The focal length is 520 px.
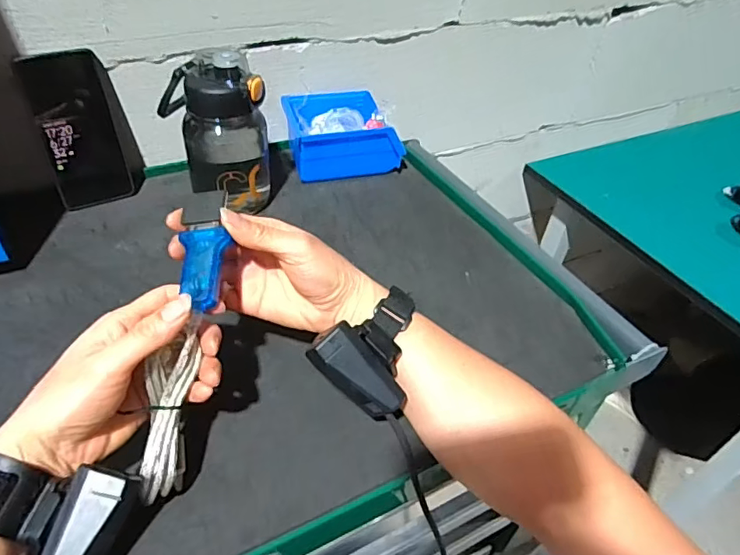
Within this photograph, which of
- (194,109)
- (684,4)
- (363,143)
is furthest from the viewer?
(684,4)

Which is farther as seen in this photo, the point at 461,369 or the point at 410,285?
the point at 410,285

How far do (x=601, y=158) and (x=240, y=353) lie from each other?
883mm

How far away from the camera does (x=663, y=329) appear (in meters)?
1.59

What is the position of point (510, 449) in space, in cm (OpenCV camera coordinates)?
(9.1, 11.2, 34.5)

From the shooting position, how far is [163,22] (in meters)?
0.53

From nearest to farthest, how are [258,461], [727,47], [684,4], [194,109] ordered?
[258,461] → [194,109] → [684,4] → [727,47]

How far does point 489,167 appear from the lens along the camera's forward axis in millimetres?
941

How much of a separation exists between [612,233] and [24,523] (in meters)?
0.84

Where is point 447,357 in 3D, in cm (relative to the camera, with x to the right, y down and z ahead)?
(5.4, 5.7, 37.3)

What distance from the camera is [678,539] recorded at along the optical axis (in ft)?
1.05

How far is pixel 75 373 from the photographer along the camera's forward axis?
0.29m

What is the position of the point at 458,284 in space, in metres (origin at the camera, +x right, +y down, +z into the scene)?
(0.089, 0.006, 0.531)

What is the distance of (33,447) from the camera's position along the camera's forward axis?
283 millimetres

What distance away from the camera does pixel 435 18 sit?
68.9 cm

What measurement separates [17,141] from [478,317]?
52.4cm

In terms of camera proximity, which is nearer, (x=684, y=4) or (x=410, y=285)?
(x=410, y=285)

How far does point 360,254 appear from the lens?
1.827 feet

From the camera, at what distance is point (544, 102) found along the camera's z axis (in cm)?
95.1

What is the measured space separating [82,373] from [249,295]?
13.5cm

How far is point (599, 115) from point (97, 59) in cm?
86.1

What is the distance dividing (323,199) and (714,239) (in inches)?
26.48
